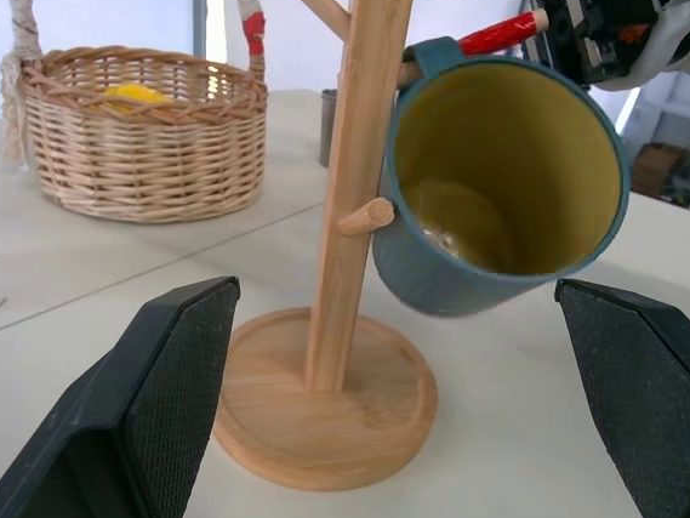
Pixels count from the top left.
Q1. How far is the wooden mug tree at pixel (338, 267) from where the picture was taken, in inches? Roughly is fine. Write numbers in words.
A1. eight inches

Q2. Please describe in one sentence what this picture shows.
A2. A blue-green mug with a yellowish interior hangs on a wooden stand on a pale tabletop, with black gripper fingers in the foreground and a wicker basket behind.

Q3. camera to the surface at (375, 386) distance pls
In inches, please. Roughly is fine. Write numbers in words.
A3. ten inches

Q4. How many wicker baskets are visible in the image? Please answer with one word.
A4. One

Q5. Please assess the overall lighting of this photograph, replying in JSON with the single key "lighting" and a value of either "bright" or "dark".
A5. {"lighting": "bright"}

